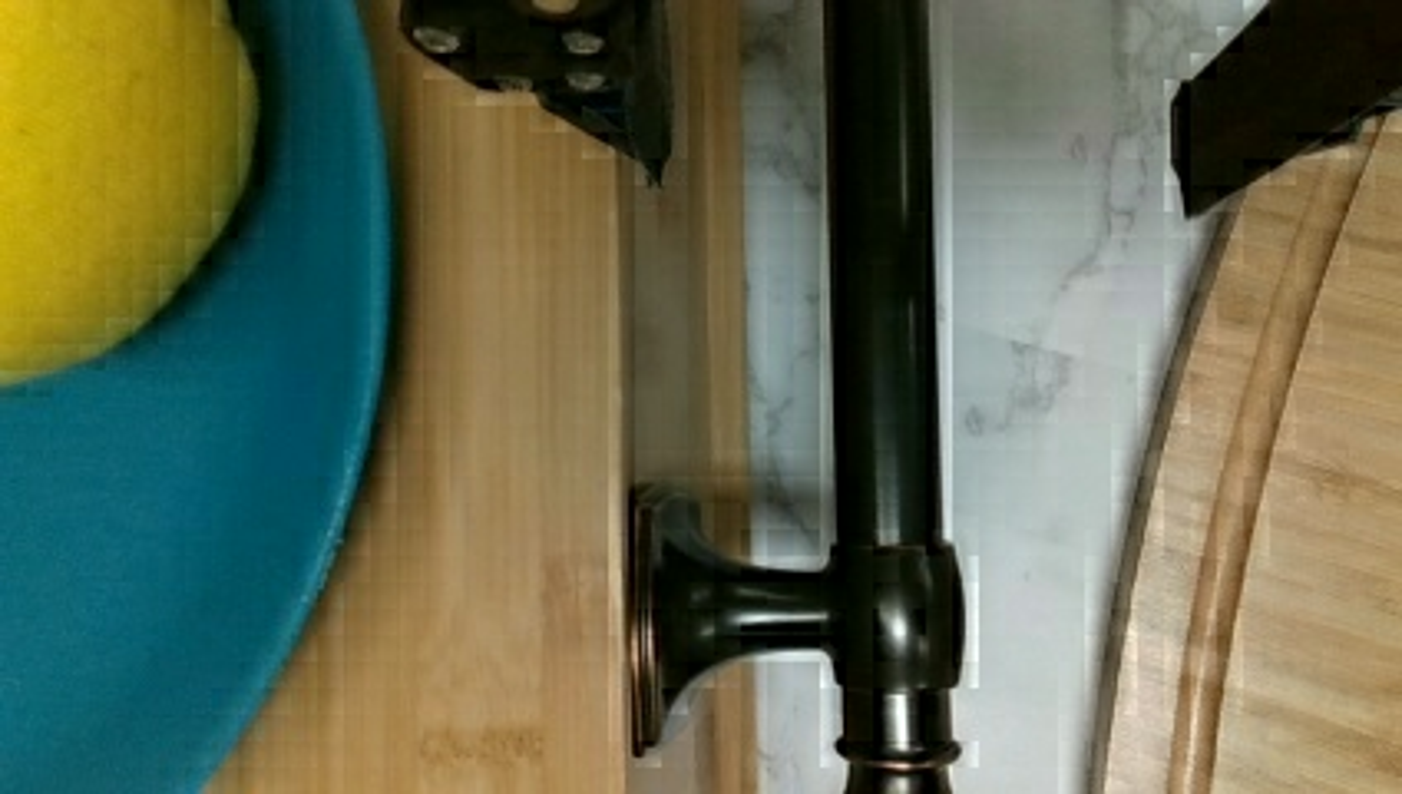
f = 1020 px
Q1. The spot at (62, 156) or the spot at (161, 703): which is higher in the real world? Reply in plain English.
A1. The one that's higher is the spot at (62, 156).

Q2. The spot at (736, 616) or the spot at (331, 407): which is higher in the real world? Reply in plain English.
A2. Of the spot at (736, 616) and the spot at (331, 407), the spot at (331, 407) is higher.

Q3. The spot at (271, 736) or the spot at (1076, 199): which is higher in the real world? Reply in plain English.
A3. Of the spot at (271, 736) and the spot at (1076, 199), the spot at (271, 736) is higher.

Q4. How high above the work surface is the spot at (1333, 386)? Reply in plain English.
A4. Relative to the work surface, the height of the spot at (1333, 386) is 1.5 cm.

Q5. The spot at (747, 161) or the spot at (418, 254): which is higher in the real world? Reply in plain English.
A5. Of the spot at (747, 161) and the spot at (418, 254), the spot at (418, 254) is higher.

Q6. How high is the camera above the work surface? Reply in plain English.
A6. The lens's height over the work surface is 29.3 cm.

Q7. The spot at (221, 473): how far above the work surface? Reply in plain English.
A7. Measured up from the work surface, the spot at (221, 473) is at 13.6 cm.

